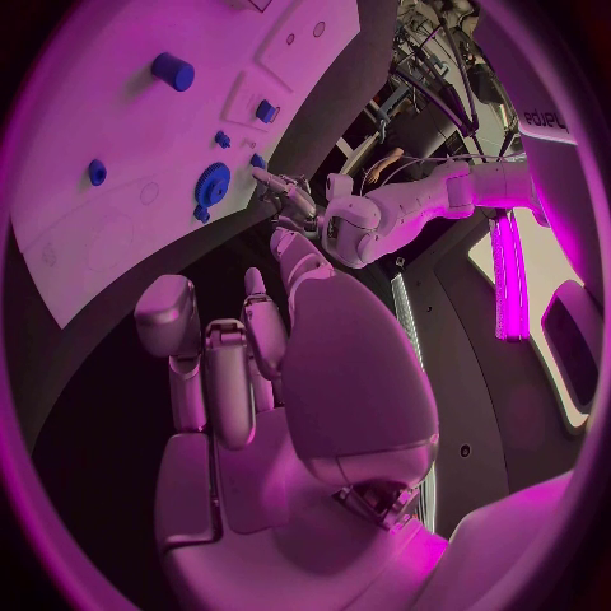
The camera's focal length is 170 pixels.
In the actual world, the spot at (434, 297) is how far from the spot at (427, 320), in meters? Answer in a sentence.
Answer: It's about 0.31 m.
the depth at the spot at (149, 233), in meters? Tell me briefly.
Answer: 0.17 m from the camera.
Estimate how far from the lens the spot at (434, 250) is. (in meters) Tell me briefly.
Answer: Somewhere near 2.30 m.
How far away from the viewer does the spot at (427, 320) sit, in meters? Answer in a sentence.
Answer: It's about 1.80 m away.
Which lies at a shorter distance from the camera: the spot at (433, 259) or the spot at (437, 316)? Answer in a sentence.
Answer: It's the spot at (437, 316).
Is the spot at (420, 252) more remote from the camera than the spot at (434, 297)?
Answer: Yep
